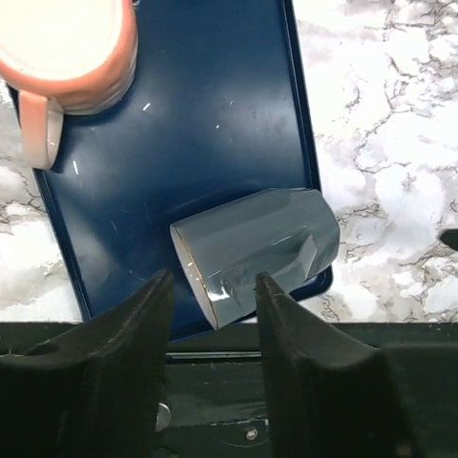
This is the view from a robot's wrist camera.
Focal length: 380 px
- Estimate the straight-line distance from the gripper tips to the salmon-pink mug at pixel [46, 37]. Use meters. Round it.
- 0.15 meters
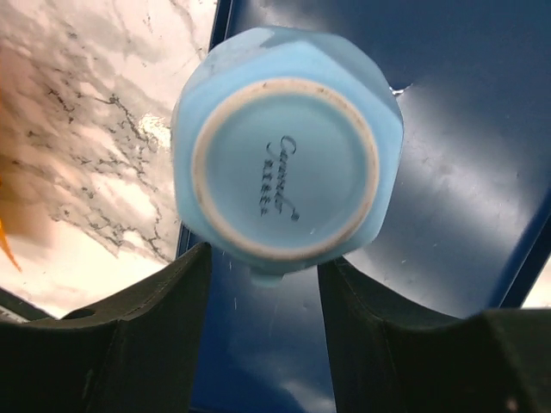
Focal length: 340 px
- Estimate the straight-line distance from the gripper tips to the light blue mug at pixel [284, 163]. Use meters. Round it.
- 0.07 meters
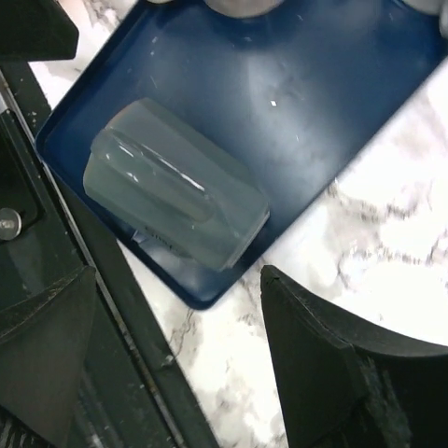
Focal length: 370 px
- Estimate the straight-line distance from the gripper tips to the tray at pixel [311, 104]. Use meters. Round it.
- 0.19 meters
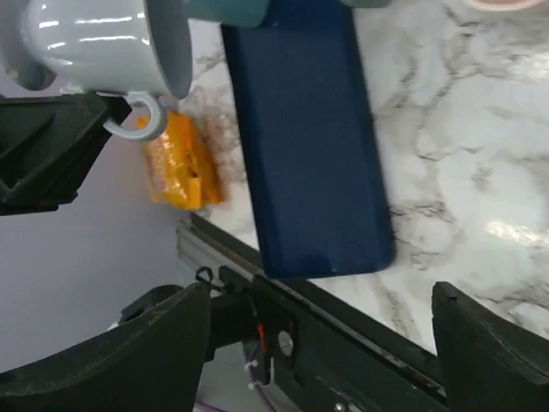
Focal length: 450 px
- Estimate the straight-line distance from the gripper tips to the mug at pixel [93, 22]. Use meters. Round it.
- 0.21 meters
